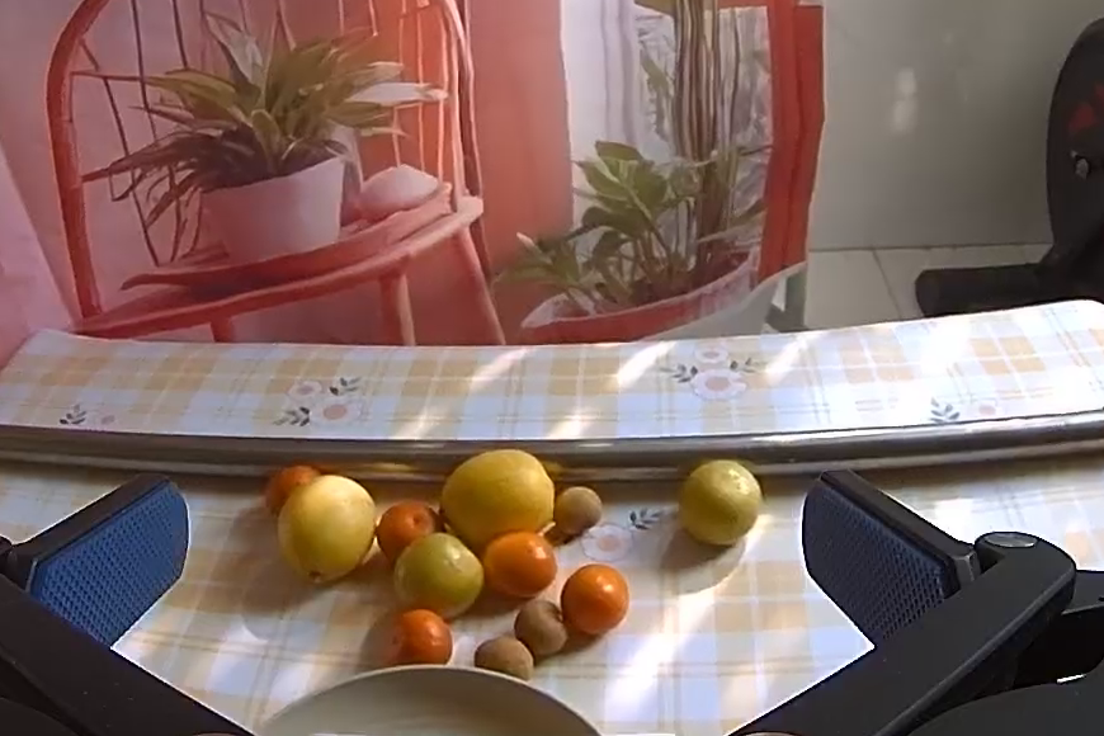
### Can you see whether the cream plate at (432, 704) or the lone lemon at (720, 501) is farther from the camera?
The lone lemon is further.

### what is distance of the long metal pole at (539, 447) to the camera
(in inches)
The camera is 22.2 in from the long metal pole at (539, 447).

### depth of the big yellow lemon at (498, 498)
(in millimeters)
I'd estimate 509 mm.

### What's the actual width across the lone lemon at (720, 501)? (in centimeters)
It measures about 4.7 cm.

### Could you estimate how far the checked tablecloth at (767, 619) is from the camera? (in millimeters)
Around 460 mm.

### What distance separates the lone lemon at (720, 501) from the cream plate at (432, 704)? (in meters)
They're about 0.189 m apart.

